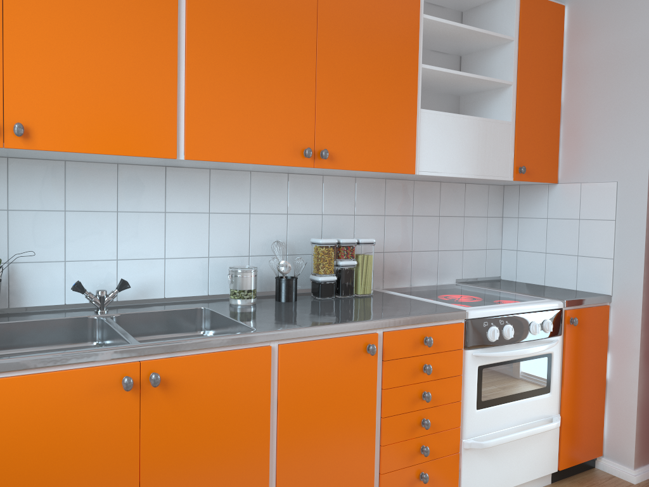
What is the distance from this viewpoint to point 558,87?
2.92 m

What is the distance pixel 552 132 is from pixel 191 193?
189 centimetres

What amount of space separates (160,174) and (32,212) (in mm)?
490

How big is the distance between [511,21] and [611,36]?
48 cm

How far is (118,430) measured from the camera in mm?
1550

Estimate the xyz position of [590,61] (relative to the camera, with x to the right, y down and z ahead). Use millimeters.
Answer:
(1416, -881, 2813)

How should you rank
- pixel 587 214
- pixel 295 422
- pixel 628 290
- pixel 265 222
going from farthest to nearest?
pixel 587 214 → pixel 628 290 → pixel 265 222 → pixel 295 422

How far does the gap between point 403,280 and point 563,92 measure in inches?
50.9

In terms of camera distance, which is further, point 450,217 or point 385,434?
point 450,217

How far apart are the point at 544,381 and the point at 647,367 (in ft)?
1.88

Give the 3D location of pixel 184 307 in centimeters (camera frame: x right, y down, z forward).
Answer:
(-47, 27, 216)

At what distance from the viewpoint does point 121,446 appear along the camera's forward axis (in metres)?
1.56

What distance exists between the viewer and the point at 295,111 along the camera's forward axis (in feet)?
7.00

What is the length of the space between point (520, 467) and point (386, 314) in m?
1.01

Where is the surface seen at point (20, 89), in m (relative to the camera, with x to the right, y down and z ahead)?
(-0.85, -0.44, 1.66)

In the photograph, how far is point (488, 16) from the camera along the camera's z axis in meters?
2.89

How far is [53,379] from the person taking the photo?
1.46 meters

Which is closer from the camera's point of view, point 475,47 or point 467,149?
point 467,149

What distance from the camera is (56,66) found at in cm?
170

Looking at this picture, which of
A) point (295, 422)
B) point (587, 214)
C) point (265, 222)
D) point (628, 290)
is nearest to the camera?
point (295, 422)

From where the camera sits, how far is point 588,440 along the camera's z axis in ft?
8.82

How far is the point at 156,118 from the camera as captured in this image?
1867mm

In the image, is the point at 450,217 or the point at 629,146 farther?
the point at 450,217
